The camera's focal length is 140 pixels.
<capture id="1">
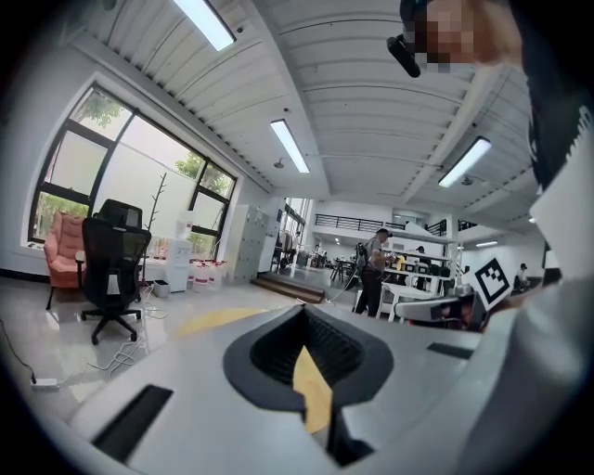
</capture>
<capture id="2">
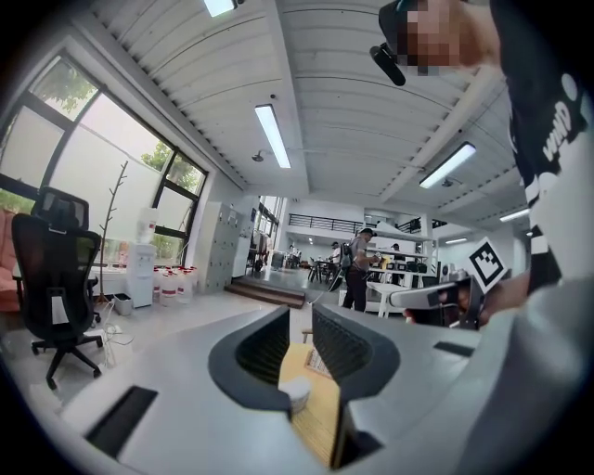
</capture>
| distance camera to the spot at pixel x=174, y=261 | 2.28 meters |
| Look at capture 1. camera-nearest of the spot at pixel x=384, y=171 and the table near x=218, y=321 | the table near x=218, y=321 |
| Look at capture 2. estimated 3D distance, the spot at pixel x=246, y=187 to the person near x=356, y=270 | 3.74 meters |
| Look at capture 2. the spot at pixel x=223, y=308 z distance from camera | 2.04 meters |
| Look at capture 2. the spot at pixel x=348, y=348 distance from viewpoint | 0.06 meters |
